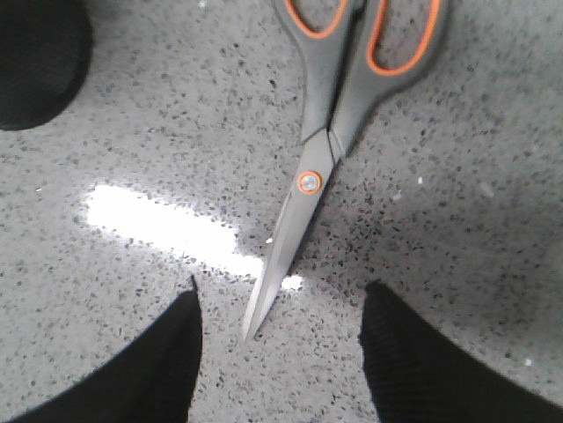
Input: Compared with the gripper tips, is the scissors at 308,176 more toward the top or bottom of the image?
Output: Top
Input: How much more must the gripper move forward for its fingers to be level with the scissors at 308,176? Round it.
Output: 3 inches
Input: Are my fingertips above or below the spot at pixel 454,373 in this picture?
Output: Above
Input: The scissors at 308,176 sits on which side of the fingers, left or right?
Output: Right
